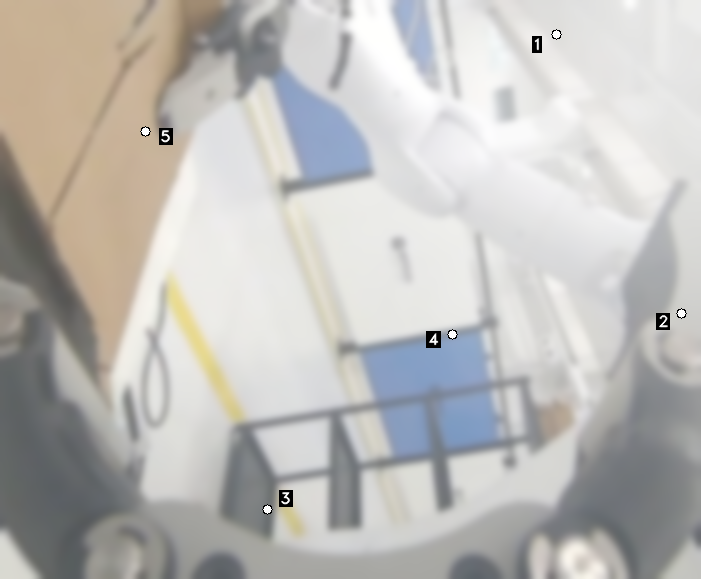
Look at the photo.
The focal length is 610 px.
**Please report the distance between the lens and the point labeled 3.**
8.0 feet.

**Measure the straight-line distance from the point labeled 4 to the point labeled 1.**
12.8 feet.

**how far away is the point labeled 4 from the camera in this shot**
13.4 feet.

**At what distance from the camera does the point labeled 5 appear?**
0.7 feet.

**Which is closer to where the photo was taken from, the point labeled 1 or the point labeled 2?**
The point labeled 2.

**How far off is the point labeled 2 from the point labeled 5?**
0.6 feet.

